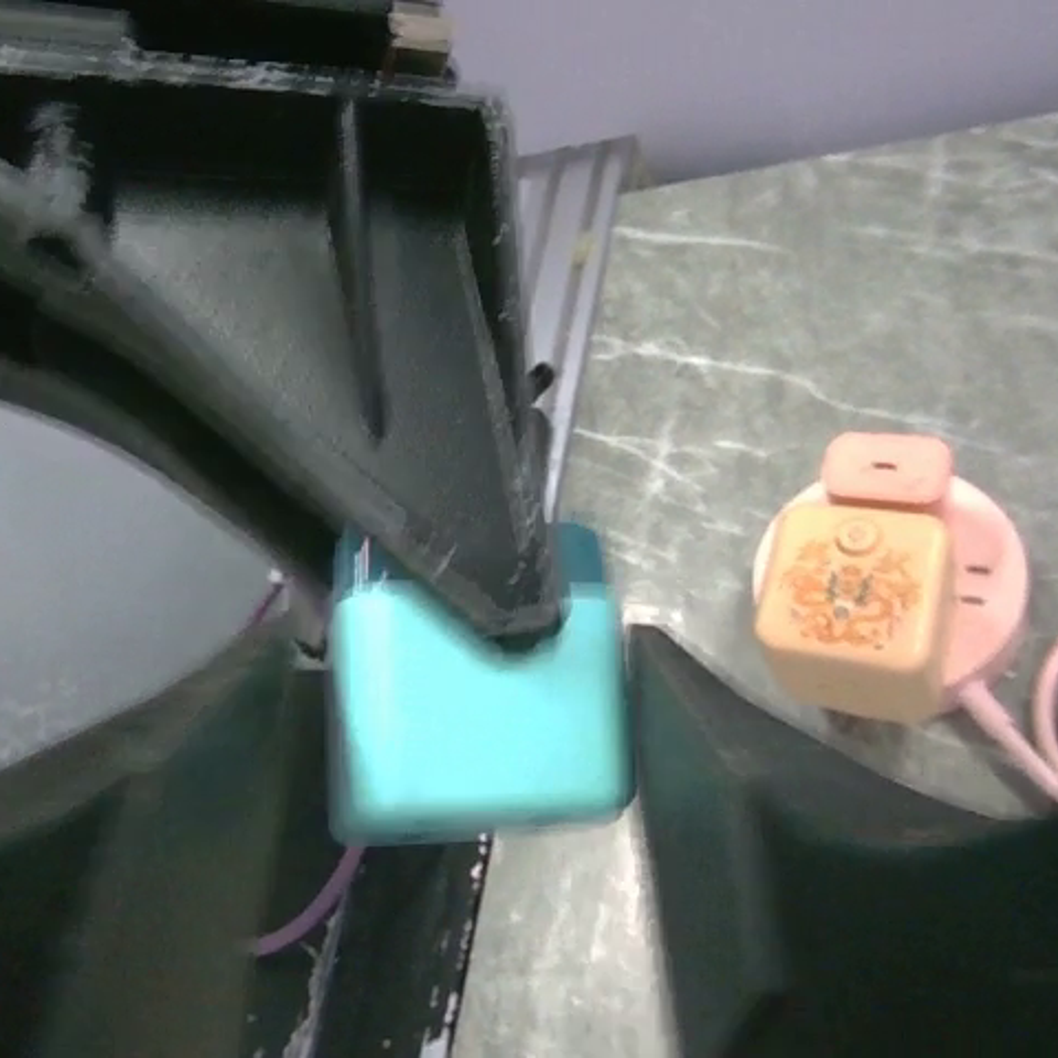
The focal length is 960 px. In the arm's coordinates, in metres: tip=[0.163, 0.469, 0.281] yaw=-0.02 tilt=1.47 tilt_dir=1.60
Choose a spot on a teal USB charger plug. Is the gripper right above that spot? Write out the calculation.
Teal USB charger plug: pixel (479, 732)
Spot straight below the gripper: (463, 644)
Offset right in the picture ~ 0.008 m
Offset up in the picture ~ -0.020 m
Picture right, in the arm's axes = (cos(yaw), sin(yaw)) = (cos(-0.02), sin(-0.02)) = (1.000, -0.020)
Picture up, in the arm's axes = (-sin(yaw), cos(yaw)) = (0.020, 1.000)
Move = offset right * picture right + offset up * picture up = 0.008 * (1.000, -0.020) + (-0.020) * (0.020, 1.000) = (0.008, -0.020) m
New position = tip + move = (0.163, 0.469) + (0.008, -0.020) = (0.171, 0.449) m
Distance to move = sqrt(0.008**2 + (-0.020)**2) = 0.022 m
Lined up (within 0.02 m)? 0.022 >= 0.02, so no
